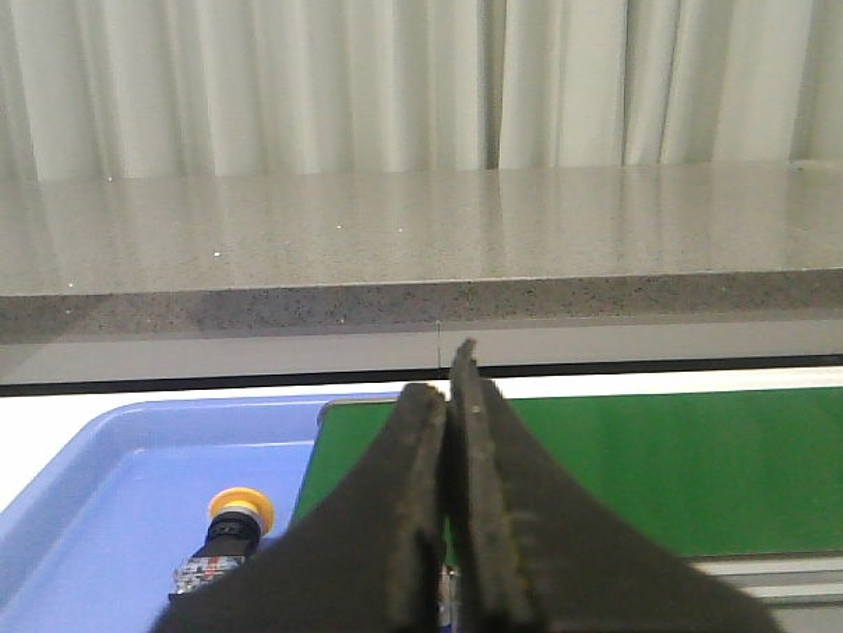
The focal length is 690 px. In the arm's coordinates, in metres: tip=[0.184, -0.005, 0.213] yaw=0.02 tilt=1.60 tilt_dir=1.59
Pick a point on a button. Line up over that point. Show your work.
Button: at (225, 535)
Spot straight below the gripper: below the image
Error right in the image ≈ -0.114 m
Error up in the image ≈ 0.207 m
Image right, in the arm's axes = (cos(yaw), sin(yaw)) = (cos(0.02), sin(0.02)) = (1.000, 0.020)
Image up, in the arm's axes = (-sin(yaw), cos(yaw)) = (-0.020, 1.000)
Move = error right × image right + error up × image up = -0.114 × (1.000, 0.020) + 0.207 × (-0.020, 1.000) = (-0.118, 0.205) m
New position = tip + move = (0.184, -0.005) + (-0.118, 0.205) = (0.066, 0.200) m
Length of the move = √((-0.118)² + 0.205²) = 0.237 m
Lined up already (within 0.02 m)? 0.237 ≥ 0.02, so no
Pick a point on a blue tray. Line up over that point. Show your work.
Blue tray: at (98, 523)
Spot straight below the gripper: below the image
Error right in the image ≈ -0.211 m
Error up in the image ≈ 0.260 m
Image right, in the arm's axes = (cos(yaw), sin(yaw)) = (cos(0.02), sin(0.02)) = (1.000, 0.020)
Image up, in the arm's axes = (-sin(yaw), cos(yaw)) = (-0.020, 1.000)
Move = error right × image right + error up × image up = -0.211 × (1.000, 0.020) + 0.260 × (-0.020, 1.000) = (-0.216, 0.256) m
New position = tip + move = (0.184, -0.005) + (-0.216, 0.256) = (-0.032, 0.251) m
Length of the move = √((-0.216)² + 0.256²) = 0.335 m
Lined up already (within 0.02 m)? 0.335 ≥ 0.02, so no
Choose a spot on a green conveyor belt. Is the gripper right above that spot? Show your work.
Green conveyor belt: at (670, 467)
Spot straight below the gripper: below the image
Error right in the image ≈ 0.122 m
Error up in the image ≈ 0.212 m
Image right, in the arm's axes = (cos(yaw), sin(yaw)) = (cos(0.02), sin(0.02)) = (1.000, 0.020)
Image up, in the arm's axes = (-sin(yaw), cos(yaw)) = (-0.020, 1.000)
Move = error right × image right + error up × image up = 0.122 × (1.000, 0.020) + 0.212 × (-0.020, 1.000) = (0.118, 0.214) m
New position = tip + move = (0.184, -0.005) + (0.118, 0.214) = (0.302, 0.209) m
Length of the move = √(0.118² + 0.214²) = 0.244 m
Lined up (within 0.02 m)? 0.244 ≥ 0.02, so no
